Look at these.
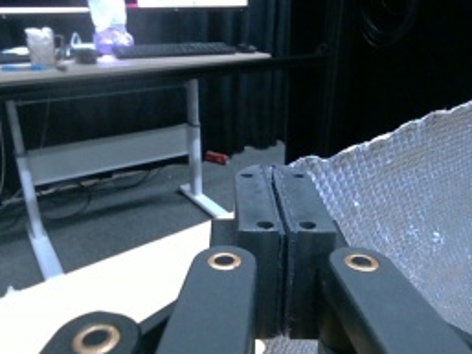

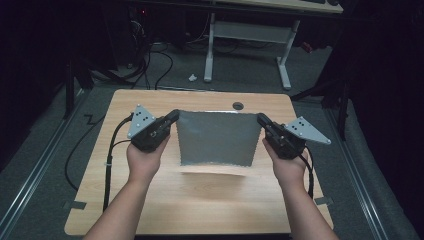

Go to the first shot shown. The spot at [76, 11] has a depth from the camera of 1.44 m.
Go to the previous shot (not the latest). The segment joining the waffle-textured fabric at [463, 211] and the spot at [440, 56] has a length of 1.27 m.
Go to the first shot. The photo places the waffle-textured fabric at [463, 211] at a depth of 0.20 m.
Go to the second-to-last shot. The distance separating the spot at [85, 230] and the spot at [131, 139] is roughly 0.44 m.
